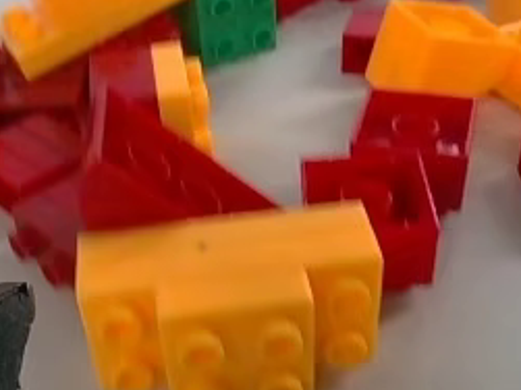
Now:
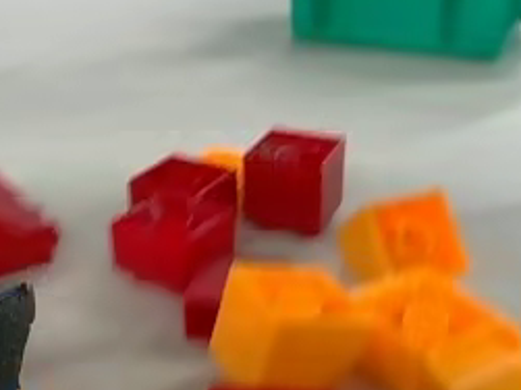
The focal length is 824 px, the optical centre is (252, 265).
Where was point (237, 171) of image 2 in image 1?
out of view
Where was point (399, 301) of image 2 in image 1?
out of view
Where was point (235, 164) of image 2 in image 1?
out of view
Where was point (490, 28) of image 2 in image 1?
out of view
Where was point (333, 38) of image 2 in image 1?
out of view
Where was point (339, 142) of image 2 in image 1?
out of view
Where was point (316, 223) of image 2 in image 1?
out of view
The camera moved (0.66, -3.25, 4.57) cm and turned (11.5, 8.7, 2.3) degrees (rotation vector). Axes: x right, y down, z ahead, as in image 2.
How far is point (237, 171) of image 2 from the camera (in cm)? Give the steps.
Match in image 1: out of view, so can't triangulate
Depth by eye ≈ 31.4 cm
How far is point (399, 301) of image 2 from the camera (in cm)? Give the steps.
Match in image 1: out of view, so can't triangulate
Depth by eye ≈ 23.3 cm
